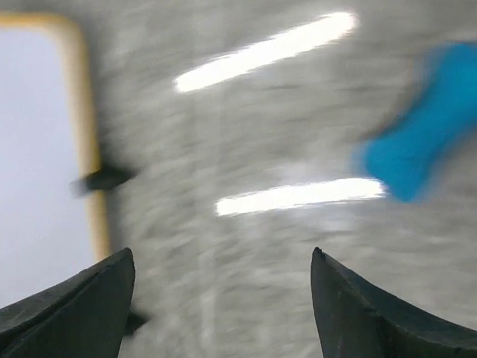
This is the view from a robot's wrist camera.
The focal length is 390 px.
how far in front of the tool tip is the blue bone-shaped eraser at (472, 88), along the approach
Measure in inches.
Approx. 2.3 in
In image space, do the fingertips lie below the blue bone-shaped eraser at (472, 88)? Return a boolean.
True
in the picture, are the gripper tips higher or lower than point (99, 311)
Higher
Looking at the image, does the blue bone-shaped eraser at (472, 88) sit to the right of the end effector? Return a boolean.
True
